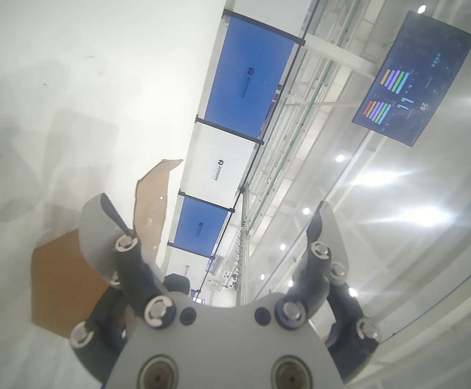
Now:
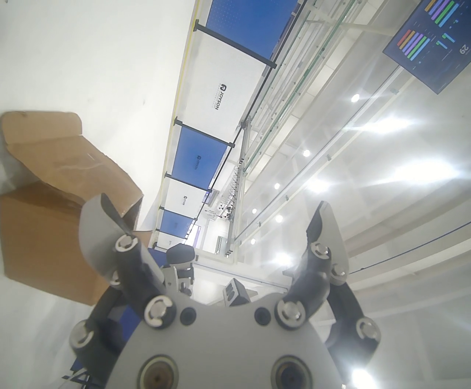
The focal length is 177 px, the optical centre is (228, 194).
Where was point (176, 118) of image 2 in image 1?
[180, 189]
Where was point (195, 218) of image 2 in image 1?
[198, 290]
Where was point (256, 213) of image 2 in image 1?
[264, 279]
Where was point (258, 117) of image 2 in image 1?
[255, 182]
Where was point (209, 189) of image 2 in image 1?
[212, 256]
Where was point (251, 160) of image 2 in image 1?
[253, 222]
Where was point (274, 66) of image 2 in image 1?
[262, 143]
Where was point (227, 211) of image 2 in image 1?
[233, 279]
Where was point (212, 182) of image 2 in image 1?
[215, 248]
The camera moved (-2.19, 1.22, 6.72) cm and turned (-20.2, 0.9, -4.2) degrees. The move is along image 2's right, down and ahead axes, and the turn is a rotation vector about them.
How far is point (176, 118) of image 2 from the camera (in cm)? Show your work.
Match in image 1: (180, 189)
Lens distortion: small
Without the rotation = (180, 189) rotated by (20.2, -0.9, 4.2) degrees = (176, 119)
Disparity in y = 119 - 118 = 1 px, too small to triangulate
Estimated depth ≈ 324.6 cm
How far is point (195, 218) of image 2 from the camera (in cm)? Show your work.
Match in image 1: (198, 290)
Lens distortion: small
Without the rotation = (198, 290) rotated by (20.2, -0.9, 4.2) degrees = (195, 218)
Disparity in x = 195 - 195 = 0 px, too small to triangulate
Estimated depth ≈ 535.9 cm
